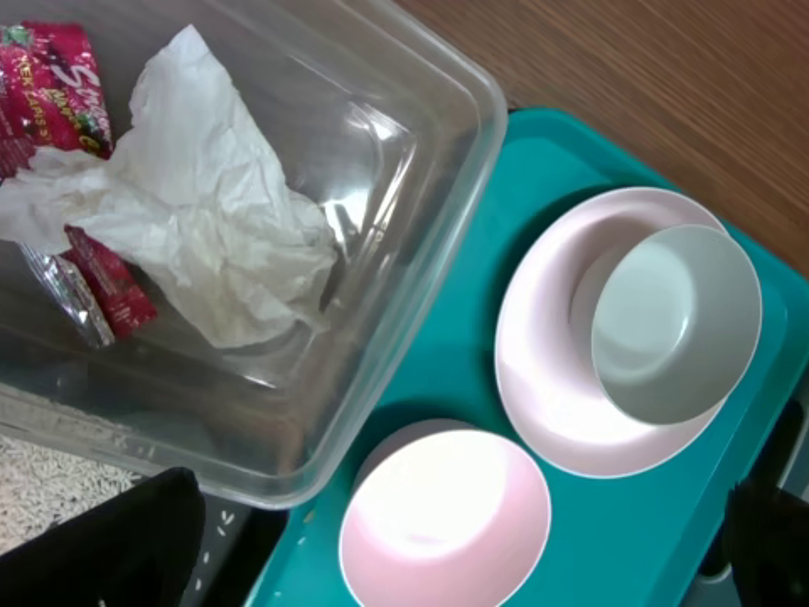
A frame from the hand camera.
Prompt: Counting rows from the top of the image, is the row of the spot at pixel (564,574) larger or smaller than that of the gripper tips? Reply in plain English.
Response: The row number is larger for the spot at pixel (564,574).

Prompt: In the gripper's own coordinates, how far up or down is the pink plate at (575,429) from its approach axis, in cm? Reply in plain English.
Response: For the arm to point straight at the pink plate at (575,429), its up/down shift in the end effector's frame is 15.9 centimetres down.

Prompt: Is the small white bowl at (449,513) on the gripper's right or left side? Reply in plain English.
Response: To line up with the small white bowl at (449,513), the gripper must shift left.

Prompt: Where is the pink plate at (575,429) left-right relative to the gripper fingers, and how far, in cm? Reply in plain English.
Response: Taken left-right from the claw, the pink plate at (575,429) is located 7.1 centimetres right.

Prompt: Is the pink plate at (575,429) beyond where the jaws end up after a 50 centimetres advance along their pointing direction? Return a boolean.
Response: false

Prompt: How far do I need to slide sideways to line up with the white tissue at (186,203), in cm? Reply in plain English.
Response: With respect to the gripper tips, the lateral displacement of the white tissue at (186,203) is 12.4 centimetres left.

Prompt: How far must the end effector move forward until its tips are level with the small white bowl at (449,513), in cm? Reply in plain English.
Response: The fingertips would draw level with the small white bowl at (449,513) after a forward move of 17.7 centimetres.

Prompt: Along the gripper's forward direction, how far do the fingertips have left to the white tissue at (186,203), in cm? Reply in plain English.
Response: To be level with the white tissue at (186,203), the gripper must still advance 16.4 centimetres.

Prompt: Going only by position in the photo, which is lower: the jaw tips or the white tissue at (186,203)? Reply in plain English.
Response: The jaw tips are lower in the photo.

